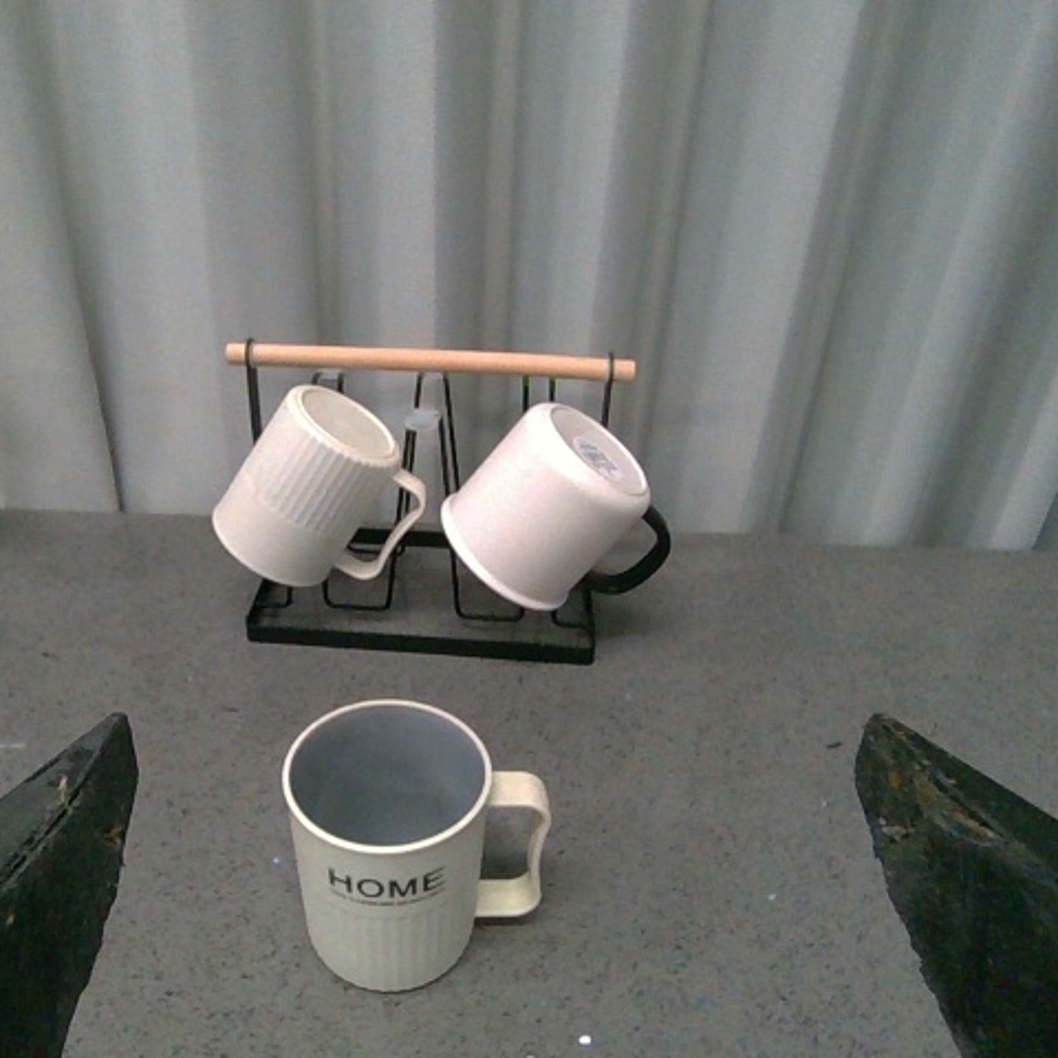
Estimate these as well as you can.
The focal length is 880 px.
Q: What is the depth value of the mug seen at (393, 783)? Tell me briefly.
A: The mug seen at (393, 783) appears at a camera distance of 0.407 m.
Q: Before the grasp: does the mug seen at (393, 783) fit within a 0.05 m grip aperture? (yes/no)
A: no
